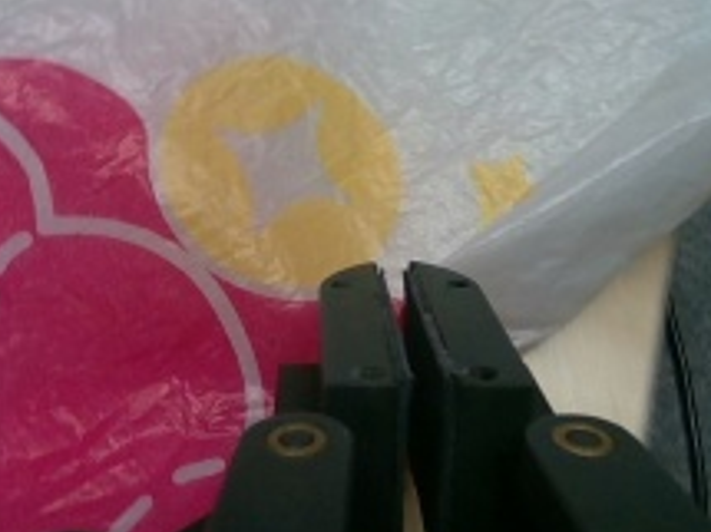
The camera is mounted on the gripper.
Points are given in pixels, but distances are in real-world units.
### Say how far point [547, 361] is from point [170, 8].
They're about 3.8 in apart.

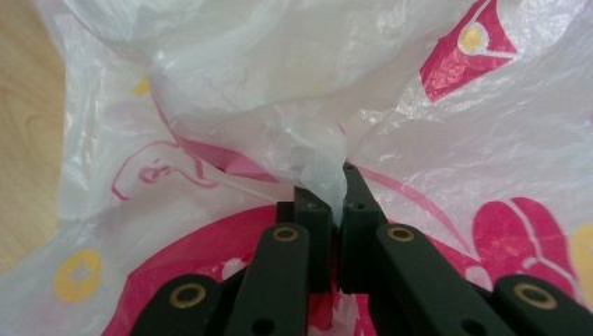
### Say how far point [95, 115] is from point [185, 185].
They're about 3.0 in apart.

